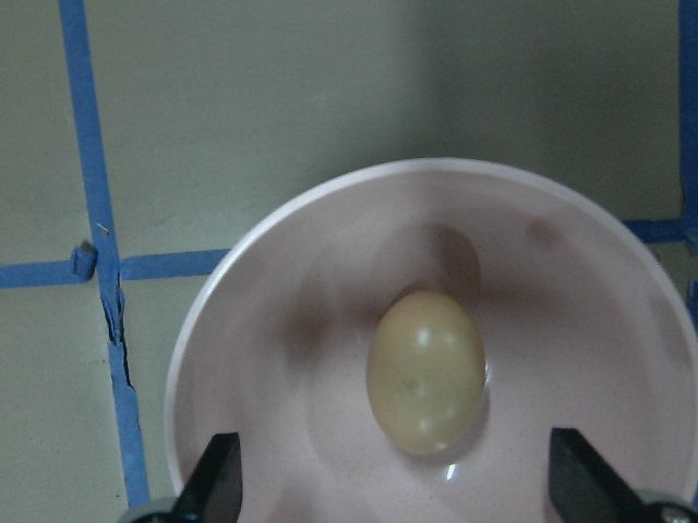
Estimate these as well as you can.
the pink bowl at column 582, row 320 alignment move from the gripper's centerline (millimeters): right 68 / up 36
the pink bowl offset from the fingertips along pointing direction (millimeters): 18
